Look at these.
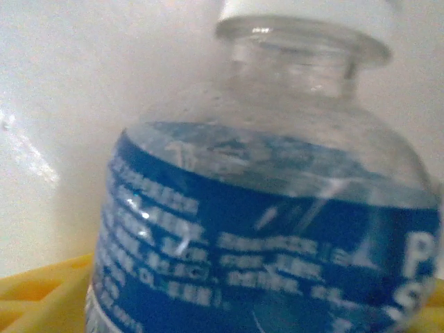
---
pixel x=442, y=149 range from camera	0.113 m
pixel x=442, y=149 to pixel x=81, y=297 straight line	0.141 m
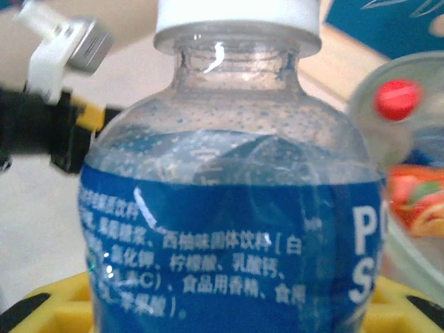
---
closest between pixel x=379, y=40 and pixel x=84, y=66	pixel x=84, y=66
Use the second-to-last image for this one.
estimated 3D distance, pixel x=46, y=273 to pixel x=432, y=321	0.092 m
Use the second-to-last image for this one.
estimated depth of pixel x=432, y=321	0.055 m
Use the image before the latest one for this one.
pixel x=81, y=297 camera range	0.066 m
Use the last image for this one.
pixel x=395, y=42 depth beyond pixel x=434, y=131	0.202 m
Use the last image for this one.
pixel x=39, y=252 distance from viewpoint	0.409 m
